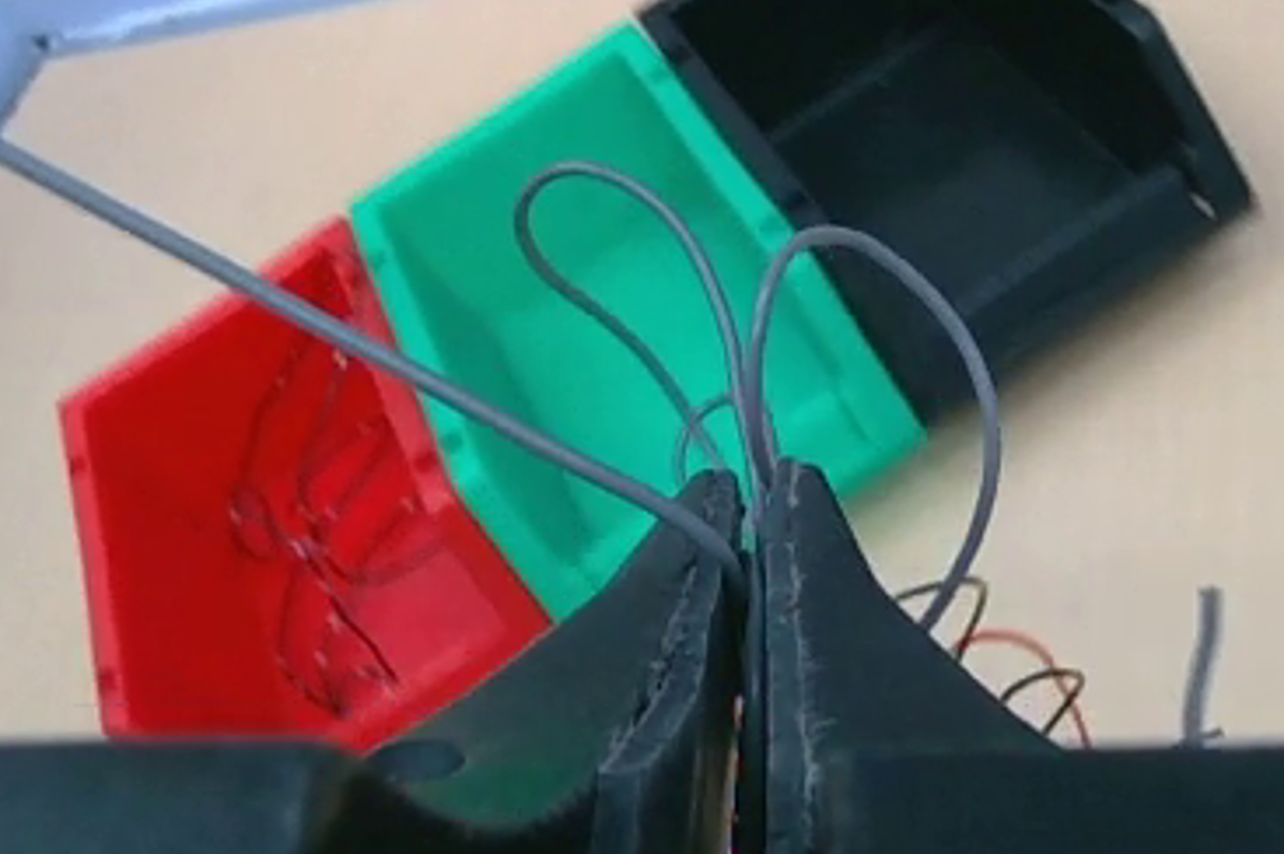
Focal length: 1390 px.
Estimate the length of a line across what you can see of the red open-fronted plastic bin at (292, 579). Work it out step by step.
True span ≈ 11.8 cm
Opposite edges: (93, 646), (433, 443)
Apparent span = √((433 - 93)² + (646 - 443)²) = 396 px
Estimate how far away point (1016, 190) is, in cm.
47.6
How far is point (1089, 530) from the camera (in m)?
0.401
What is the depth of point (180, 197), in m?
0.657
